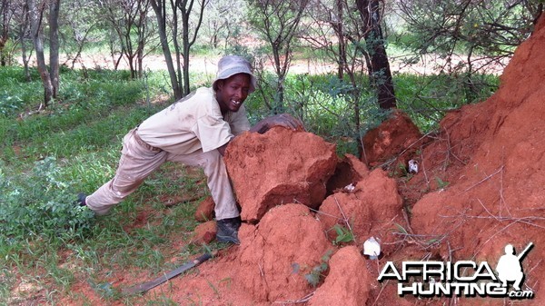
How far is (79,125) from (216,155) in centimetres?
511

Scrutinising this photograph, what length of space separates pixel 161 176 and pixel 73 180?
93 cm

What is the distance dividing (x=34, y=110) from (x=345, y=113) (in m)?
6.90

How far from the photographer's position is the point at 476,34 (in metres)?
5.01

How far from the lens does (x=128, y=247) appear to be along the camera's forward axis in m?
4.09

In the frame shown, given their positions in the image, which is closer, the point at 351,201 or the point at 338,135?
the point at 351,201

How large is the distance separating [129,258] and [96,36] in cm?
1339

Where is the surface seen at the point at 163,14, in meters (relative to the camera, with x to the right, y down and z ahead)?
(-1.70, -2.16, 7.87)

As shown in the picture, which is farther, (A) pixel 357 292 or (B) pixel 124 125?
(B) pixel 124 125

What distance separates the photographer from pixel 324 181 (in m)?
3.55

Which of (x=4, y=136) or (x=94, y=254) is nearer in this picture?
(x=94, y=254)

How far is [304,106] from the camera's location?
5.64 m

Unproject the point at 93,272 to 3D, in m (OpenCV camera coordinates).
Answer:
(-1.32, 0.88, 3.71)

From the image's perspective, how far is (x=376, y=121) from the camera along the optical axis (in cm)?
449

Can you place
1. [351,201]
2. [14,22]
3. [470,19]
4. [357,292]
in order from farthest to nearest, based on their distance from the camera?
1. [14,22]
2. [470,19]
3. [351,201]
4. [357,292]

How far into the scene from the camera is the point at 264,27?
19.9 ft

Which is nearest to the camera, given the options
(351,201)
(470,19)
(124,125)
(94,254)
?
(351,201)

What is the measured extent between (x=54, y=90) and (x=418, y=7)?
22.7 ft

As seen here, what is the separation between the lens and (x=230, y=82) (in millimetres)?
3586

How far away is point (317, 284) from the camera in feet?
9.31

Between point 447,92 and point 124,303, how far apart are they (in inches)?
147

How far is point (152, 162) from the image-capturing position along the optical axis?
4016mm

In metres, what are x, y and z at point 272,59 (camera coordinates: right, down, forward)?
(-0.01, -1.12, 6.02)
